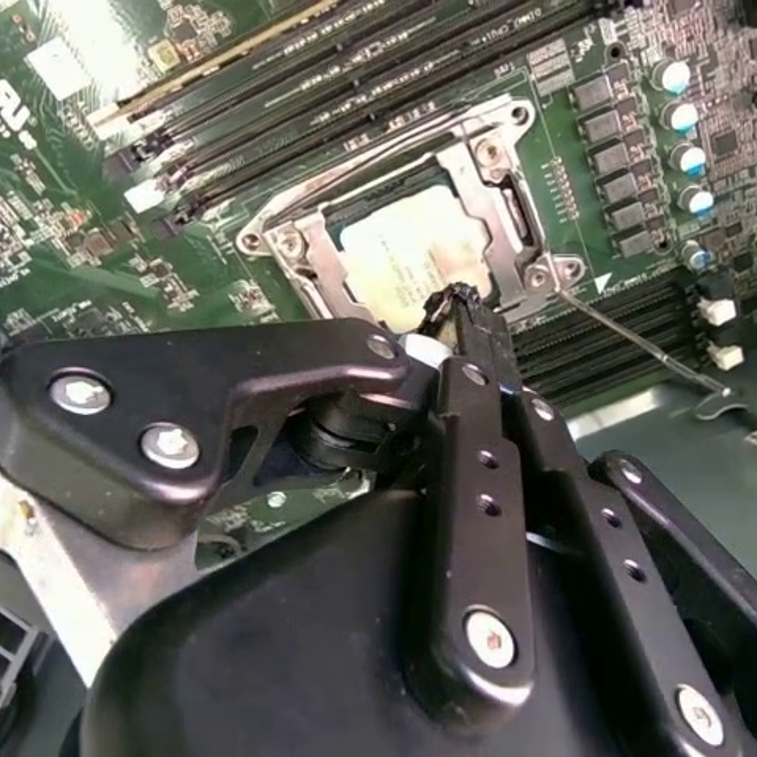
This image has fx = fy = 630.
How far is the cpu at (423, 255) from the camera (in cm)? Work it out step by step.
True span: about 4.9 cm
Opposite edges: (350, 288), (484, 229)
Span in pixels = sqrt((484 - 350)^2 + (288 - 229)^2) = 146 px
Distance = focal length * true span / span in pixels = 630 * 4.9 / 146 = 21.1 cm
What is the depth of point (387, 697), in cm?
6.2
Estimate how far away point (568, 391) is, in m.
0.246
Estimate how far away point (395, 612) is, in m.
0.072
